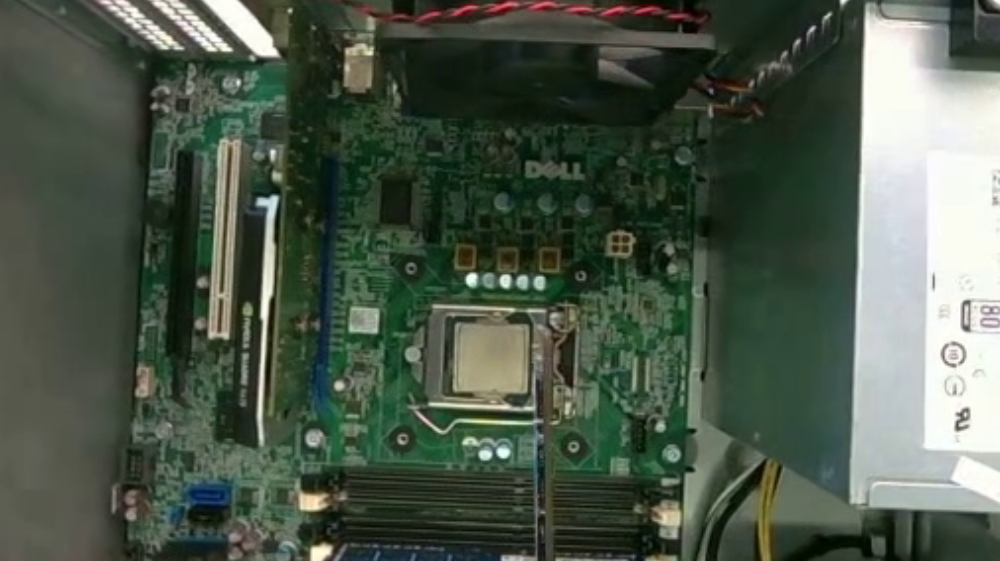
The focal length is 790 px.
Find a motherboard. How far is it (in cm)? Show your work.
Location: (404, 309)
Edge pixels: (142, 311), (688, 344)
Size in the image = sqrt((688 - 142)^2 + (344 - 311)^2) = 547 px
Physical size: about 24.1 cm
Distance from the camera = focal length * physical size / size in the image = 790 * 24.1 / 547 = 34.8 cm
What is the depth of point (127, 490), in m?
0.332
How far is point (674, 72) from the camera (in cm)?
24.7
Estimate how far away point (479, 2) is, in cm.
21.0
